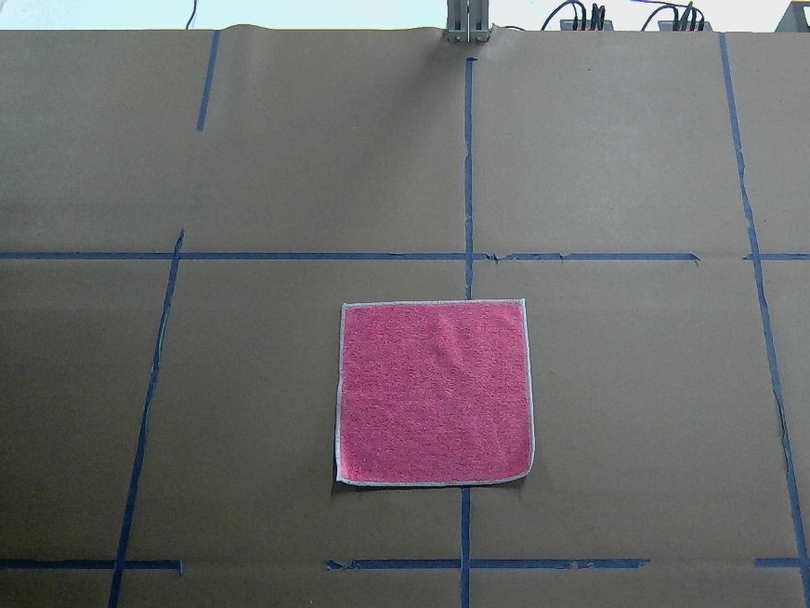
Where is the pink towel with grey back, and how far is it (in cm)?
(429, 392), 82.5 cm
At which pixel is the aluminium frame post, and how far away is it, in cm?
(467, 20), 99.2 cm
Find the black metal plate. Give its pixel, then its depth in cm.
(801, 17), 110.0 cm
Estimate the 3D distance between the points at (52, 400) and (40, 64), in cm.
55.2
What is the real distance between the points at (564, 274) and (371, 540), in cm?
42.5
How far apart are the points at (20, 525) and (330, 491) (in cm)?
36.2
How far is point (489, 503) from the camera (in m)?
0.784
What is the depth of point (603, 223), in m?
0.916
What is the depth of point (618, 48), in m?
1.028
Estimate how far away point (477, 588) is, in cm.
75.0
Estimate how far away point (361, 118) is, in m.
0.979
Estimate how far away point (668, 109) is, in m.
0.984
